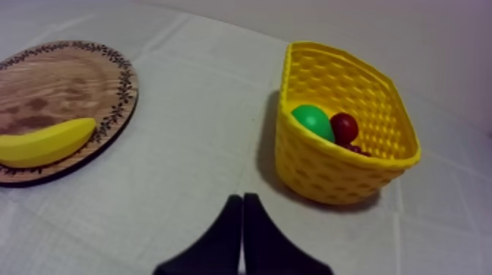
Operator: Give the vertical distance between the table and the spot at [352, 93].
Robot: Its height is 5cm.
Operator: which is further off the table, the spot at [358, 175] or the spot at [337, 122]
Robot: The spot at [358, 175] is higher.
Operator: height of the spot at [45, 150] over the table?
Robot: It's 3cm up.
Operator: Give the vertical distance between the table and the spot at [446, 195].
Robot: It's 0cm up.
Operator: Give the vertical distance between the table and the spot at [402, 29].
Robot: Its height is 13cm.
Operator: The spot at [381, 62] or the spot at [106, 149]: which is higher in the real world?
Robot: The spot at [381, 62] is higher.
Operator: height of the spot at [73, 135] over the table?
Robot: It's 3cm up.
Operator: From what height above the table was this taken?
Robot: It's 26cm up.
